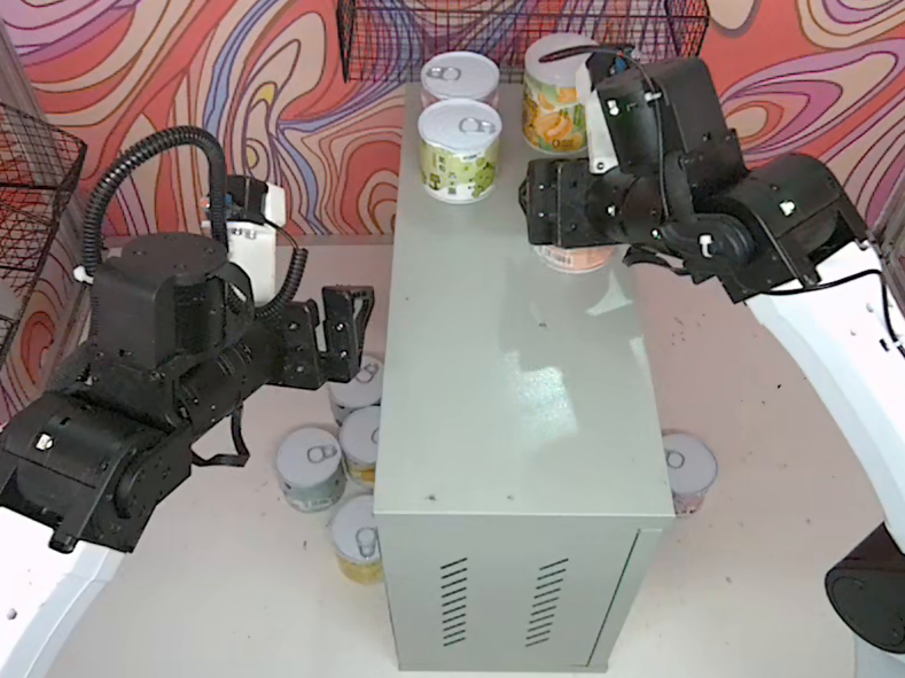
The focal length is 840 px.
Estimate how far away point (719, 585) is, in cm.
90.7
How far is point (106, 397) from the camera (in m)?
0.47
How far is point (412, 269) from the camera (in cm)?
72.5
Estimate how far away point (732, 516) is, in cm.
96.5
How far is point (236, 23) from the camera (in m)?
1.02
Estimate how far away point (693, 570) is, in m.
0.93
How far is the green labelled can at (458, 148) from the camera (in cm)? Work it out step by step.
Endpoints: (458, 94), (458, 202)
Real size ≈ 10.0 cm
Size in pixels = 202 − 94 = 108 px
Depth = focal length × real size ÷ size in pixels = 840 × 10.0 ÷ 108 = 77.8 cm
